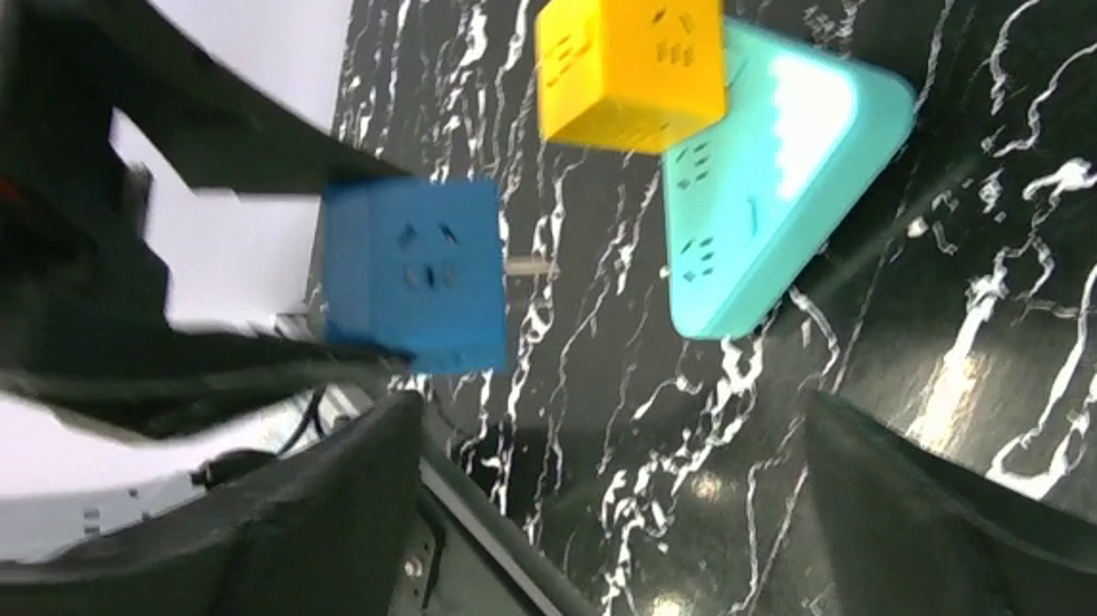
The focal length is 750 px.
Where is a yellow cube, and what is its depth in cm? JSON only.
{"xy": [628, 33], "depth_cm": 28.7}
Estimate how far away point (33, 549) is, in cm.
41.1
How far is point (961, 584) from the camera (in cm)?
7.8
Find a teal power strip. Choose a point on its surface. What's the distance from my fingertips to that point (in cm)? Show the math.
Where the fingertips would meet: pixel (612, 403), depth ≈ 14.9 cm
Teal power strip: pixel (760, 187), depth ≈ 29.4 cm
Forward = object depth - fingertip depth = 29.4 - 14.9 = 14.5 cm
Right of the fingertips ≈ 5.6 cm
Down from the fingertips ≈ -6.6 cm
Distance = √(forward² + right² + down²) = √(14.5² + 5.6² + (-6.6)²) = 16.9 cm
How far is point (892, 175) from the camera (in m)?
0.30
